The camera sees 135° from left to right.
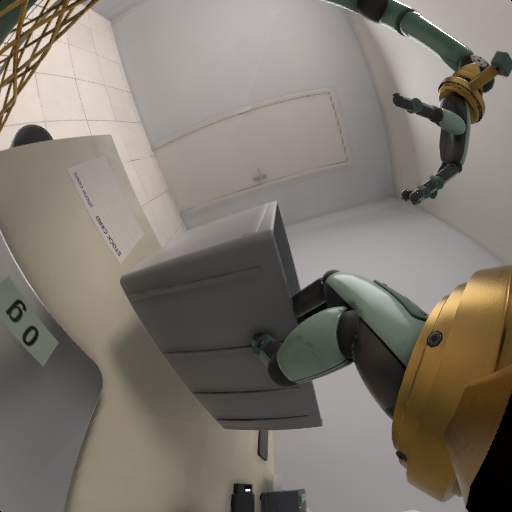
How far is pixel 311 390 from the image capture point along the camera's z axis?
16.1cm

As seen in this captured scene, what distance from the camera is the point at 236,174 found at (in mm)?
2188

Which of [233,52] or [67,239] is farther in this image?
[233,52]

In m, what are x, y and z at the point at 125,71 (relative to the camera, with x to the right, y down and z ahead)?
(-1.470, -2.078, 1.500)

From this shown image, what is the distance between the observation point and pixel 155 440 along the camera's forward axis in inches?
6.36

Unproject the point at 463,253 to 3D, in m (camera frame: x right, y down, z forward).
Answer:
(1.545, -0.019, 1.097)

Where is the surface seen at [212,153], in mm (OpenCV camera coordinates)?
(-454, -1070, 2071)

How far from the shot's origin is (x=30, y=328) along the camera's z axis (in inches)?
3.24

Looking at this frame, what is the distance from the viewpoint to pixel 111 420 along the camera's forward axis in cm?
12.7

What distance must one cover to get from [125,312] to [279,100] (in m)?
2.294

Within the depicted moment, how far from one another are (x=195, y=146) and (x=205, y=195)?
55.7cm

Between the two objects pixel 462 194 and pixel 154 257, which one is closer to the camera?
pixel 154 257

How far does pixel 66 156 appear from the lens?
0.500ft

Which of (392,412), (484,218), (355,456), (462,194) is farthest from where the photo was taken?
(462,194)

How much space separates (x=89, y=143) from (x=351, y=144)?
2.443 m

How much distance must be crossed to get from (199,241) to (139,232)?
166mm

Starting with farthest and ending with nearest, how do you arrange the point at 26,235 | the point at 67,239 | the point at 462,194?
1. the point at 462,194
2. the point at 67,239
3. the point at 26,235

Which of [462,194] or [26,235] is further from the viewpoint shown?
[462,194]

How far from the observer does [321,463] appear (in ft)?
1.738

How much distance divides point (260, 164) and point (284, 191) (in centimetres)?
39.3

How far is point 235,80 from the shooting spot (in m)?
1.683

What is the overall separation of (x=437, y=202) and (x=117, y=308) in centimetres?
233.2

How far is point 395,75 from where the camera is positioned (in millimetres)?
1240
